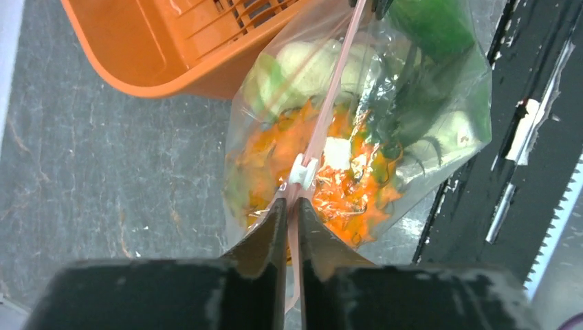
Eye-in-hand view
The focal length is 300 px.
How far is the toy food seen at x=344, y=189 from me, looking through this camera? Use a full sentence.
The photo places the toy food seen at x=344, y=189 at a depth of 16.1 centimeters.

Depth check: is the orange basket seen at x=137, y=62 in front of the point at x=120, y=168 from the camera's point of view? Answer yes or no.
yes

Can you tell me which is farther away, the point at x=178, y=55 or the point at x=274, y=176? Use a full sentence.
Measured from the camera, the farther of the point at x=178, y=55 and the point at x=274, y=176 is the point at x=178, y=55.

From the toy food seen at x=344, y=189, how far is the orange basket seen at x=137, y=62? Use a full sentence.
The distance from the toy food seen at x=344, y=189 to the orange basket seen at x=137, y=62 is 27.1 centimeters.

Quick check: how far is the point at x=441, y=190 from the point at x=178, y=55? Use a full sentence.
The distance from the point at x=441, y=190 to the point at x=178, y=55 is 37.6 centimeters.

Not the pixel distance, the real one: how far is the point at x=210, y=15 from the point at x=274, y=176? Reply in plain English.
Straight-line distance, the point at x=210, y=15 to the point at x=274, y=176: 31.8 centimeters.

